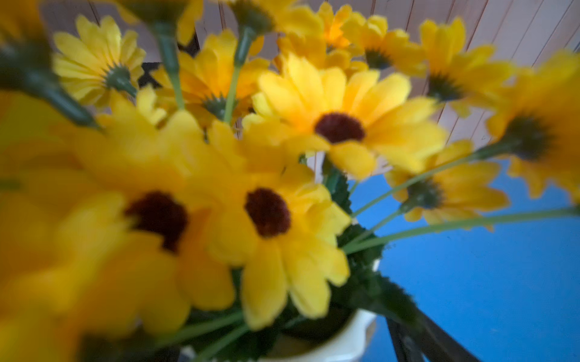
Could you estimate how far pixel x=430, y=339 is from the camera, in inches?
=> Roughly 2.7 in.
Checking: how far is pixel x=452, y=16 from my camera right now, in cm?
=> Looks like 32.5 cm.
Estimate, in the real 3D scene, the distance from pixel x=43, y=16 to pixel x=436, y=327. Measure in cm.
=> Just about 38.9 cm.
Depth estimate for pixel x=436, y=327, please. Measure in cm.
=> Roughly 7.1 cm from the viewpoint.
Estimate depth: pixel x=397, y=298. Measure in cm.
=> The depth is 7.1 cm.
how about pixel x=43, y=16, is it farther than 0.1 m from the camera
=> Yes
